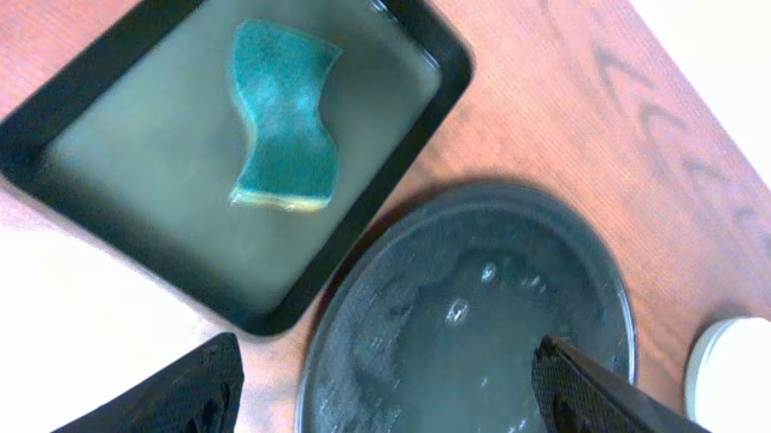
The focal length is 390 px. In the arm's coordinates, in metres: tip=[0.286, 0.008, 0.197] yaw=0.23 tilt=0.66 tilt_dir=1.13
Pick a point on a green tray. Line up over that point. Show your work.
Green tray: pixel (446, 72)
Spot straight below the gripper: (261, 274)
Offset right in the image ≈ 0.148 m
Offset up in the image ≈ 0.172 m
Image right, in the arm's axes = (cos(yaw), sin(yaw)) = (cos(0.23), sin(0.23)) = (0.974, 0.228)
Image up, in the arm's axes = (-sin(yaw), cos(yaw)) = (-0.228, 0.974)
Move = offset right × image right + offset up × image up = 0.148 × (0.974, 0.228) + 0.172 × (-0.228, 0.974) = (0.105, 0.201) m
Target = tip + move = (0.286, 0.008) + (0.105, 0.201) = (0.391, 0.209) m
Distance to move = √(0.105² + 0.201²) = 0.227 m
Lined up already (within 0.02 m)? 0.227 ≥ 0.02, so no
